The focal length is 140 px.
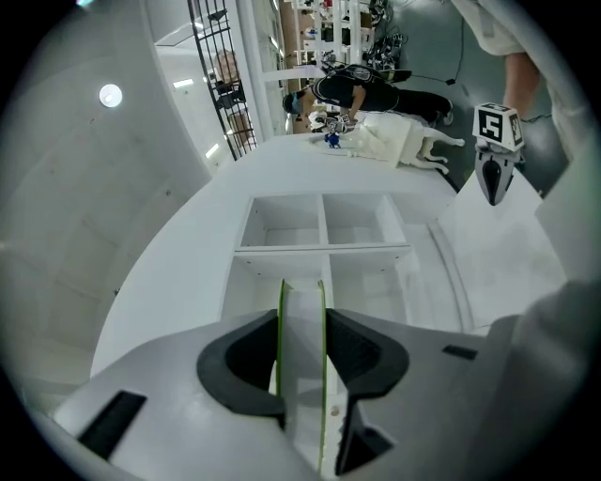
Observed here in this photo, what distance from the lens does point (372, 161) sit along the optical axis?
1.234 m

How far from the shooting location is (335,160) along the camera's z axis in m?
1.256

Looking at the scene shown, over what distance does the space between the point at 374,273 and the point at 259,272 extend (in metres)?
0.528

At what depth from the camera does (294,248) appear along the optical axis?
462mm

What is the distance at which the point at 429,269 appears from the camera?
615 mm

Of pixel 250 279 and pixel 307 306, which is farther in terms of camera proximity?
pixel 250 279

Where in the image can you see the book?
(303, 376)

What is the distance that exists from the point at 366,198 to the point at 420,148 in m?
1.165

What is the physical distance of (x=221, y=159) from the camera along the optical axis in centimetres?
444.6

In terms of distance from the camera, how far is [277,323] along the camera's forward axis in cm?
9.6

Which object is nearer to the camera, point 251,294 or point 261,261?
point 261,261

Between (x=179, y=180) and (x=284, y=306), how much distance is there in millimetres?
5773

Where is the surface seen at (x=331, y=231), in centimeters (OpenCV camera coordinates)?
(17.2, -4.3, 78.8)

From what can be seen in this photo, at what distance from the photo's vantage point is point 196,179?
4.118 metres

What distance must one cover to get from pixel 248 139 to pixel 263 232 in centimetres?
466.3

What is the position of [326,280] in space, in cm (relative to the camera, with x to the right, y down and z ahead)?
(7.5, 12.0, 39.9)

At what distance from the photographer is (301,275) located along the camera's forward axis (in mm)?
614

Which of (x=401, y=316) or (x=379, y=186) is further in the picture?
(x=379, y=186)
